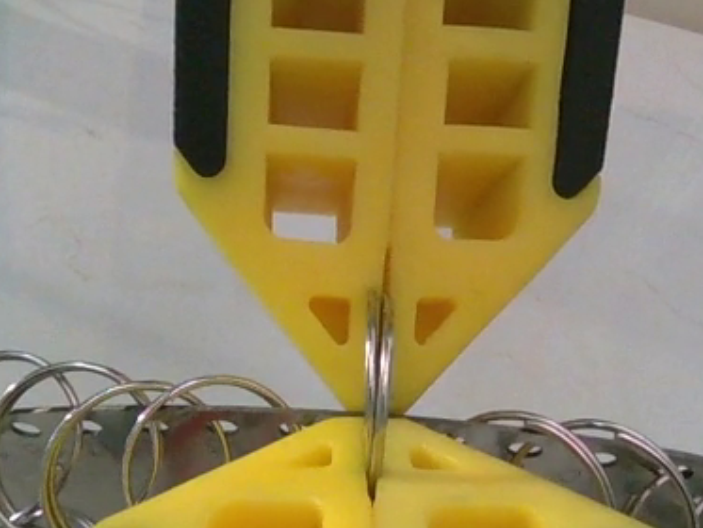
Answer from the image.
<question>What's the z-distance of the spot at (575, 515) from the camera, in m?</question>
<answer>0.070</answer>
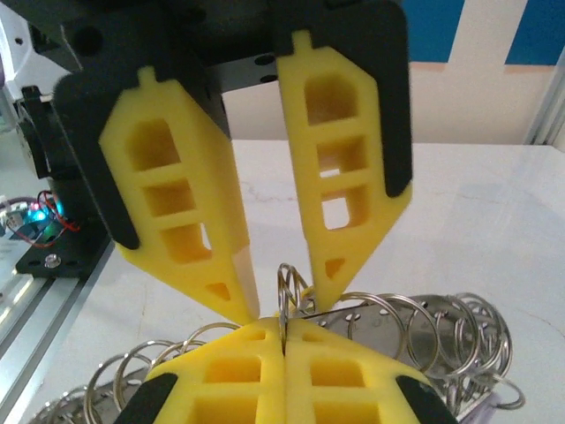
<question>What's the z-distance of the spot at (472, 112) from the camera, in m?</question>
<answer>0.681</answer>
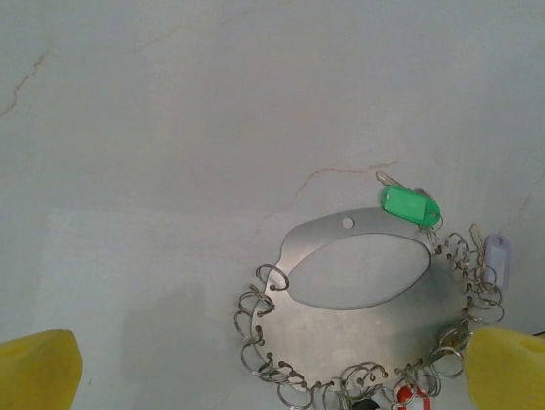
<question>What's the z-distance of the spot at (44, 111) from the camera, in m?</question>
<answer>0.255</answer>
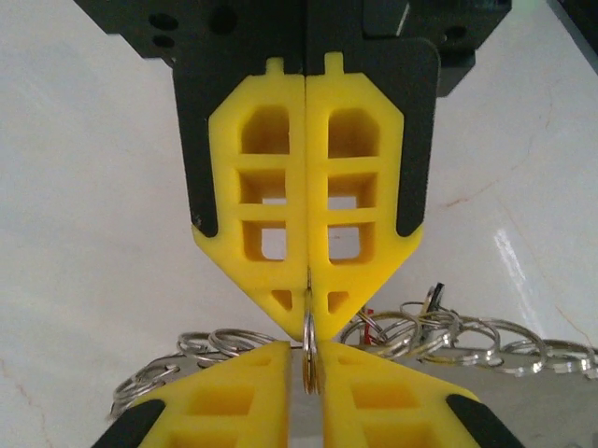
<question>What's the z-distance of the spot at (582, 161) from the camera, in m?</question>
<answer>0.225</answer>
